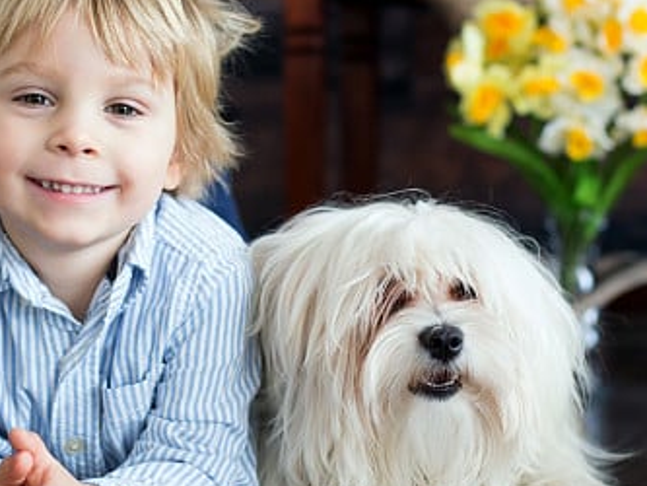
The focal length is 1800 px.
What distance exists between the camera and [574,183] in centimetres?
214

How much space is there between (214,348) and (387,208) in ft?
0.58

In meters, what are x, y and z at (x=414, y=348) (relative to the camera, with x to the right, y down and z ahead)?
(0.07, 0.08, 1.36)

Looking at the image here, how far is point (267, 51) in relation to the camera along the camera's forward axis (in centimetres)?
303

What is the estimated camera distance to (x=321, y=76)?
2.43 m

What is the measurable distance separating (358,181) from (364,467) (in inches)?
54.3

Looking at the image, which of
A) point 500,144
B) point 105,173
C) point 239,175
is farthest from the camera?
point 239,175

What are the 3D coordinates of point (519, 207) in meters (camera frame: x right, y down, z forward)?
(0.32, -0.06, 2.93)

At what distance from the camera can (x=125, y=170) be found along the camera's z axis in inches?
54.7

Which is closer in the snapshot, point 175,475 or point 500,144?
point 175,475

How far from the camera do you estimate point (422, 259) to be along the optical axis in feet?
4.52

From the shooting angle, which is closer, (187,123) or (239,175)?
(187,123)

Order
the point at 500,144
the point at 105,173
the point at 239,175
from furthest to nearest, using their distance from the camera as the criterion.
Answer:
the point at 239,175 > the point at 500,144 > the point at 105,173

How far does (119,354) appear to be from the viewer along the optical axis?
1.44 meters

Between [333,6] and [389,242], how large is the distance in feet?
4.93

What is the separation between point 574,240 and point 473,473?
31.4 inches

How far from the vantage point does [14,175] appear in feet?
4.54

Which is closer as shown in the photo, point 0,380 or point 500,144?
point 0,380

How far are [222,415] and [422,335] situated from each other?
0.18 metres

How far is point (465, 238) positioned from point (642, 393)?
95 cm

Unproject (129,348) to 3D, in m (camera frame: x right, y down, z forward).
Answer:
(-0.15, 0.08, 1.43)

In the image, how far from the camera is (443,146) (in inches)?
117

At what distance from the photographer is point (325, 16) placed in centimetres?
248
